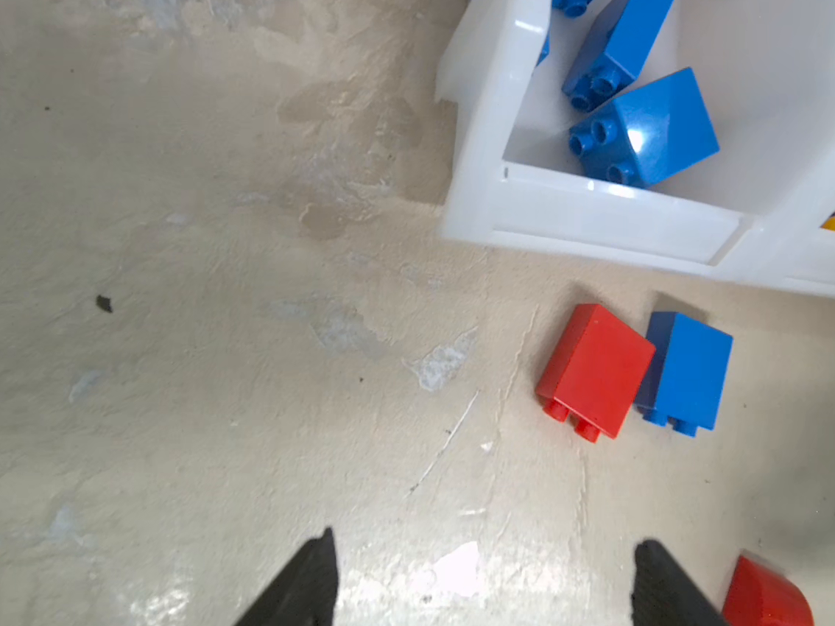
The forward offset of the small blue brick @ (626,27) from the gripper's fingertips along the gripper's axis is 13.6 centimeters.
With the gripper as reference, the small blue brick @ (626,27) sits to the right.
